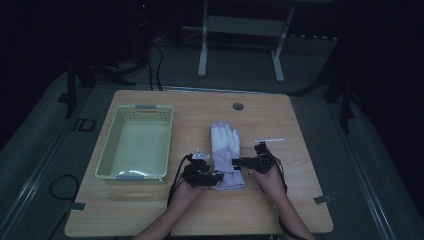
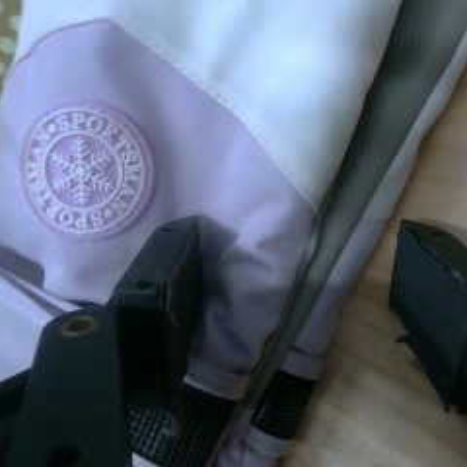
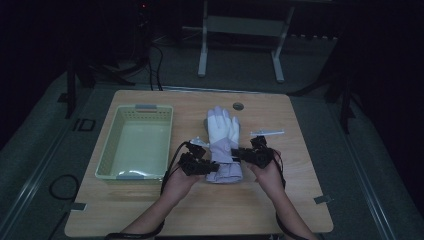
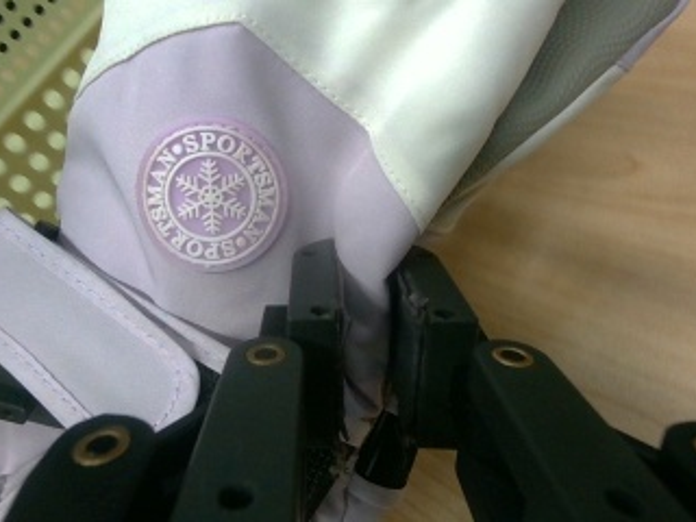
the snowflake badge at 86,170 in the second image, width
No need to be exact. 0.03 m.
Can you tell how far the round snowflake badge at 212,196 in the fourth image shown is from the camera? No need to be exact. 0.09 m.
